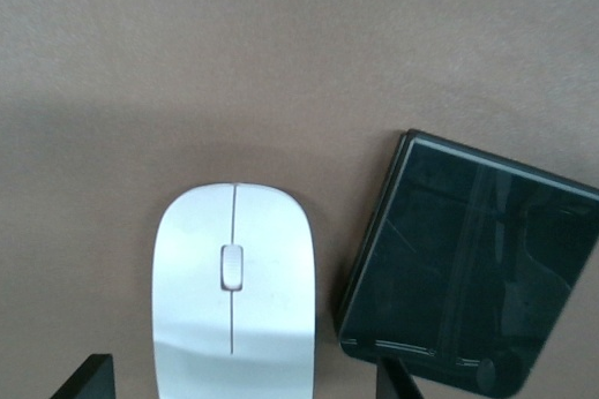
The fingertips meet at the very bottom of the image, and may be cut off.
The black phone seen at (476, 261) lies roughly 9.3 centimeters from the fingertips.
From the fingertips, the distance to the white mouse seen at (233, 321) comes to 3.1 centimeters.
